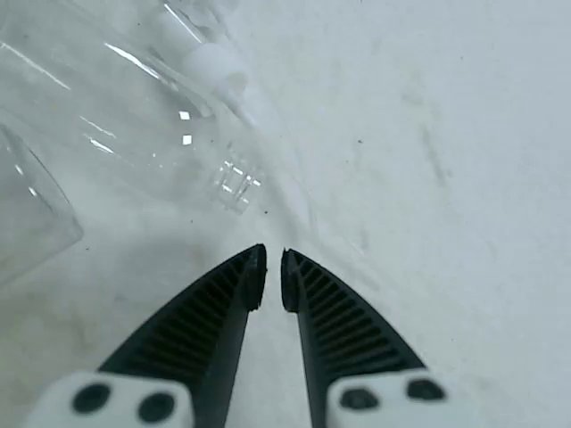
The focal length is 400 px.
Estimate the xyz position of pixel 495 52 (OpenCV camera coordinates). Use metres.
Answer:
(0.115, -0.092, 0.229)

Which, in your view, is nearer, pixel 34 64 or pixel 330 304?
pixel 330 304

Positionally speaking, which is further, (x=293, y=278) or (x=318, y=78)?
(x=318, y=78)

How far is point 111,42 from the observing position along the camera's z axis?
174 mm

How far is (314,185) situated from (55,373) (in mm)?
123

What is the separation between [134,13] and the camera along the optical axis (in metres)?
0.18

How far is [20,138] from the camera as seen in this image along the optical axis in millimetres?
158

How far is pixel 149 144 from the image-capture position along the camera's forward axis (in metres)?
0.17

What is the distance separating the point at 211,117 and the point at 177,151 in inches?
0.86

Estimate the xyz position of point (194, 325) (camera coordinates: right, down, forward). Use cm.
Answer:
(-2.4, 2.7, 9.9)

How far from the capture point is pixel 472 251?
7.46 inches

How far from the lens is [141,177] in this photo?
166 millimetres

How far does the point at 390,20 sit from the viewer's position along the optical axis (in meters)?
0.22

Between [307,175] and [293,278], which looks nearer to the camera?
[293,278]

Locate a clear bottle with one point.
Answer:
(135, 99)

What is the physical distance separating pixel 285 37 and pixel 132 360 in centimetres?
16.9

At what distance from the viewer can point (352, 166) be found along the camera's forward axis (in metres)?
0.19
